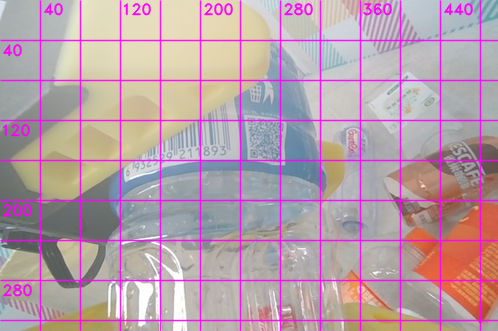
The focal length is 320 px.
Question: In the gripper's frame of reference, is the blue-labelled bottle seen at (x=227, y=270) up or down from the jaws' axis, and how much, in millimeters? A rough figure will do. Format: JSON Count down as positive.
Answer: {"down_mm": -31}

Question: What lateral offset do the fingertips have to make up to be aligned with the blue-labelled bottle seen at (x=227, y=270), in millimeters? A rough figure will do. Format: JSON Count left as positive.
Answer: {"left_mm": 2}

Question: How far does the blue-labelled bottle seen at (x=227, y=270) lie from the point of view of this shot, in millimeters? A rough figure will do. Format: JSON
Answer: {"result_mm": 64}

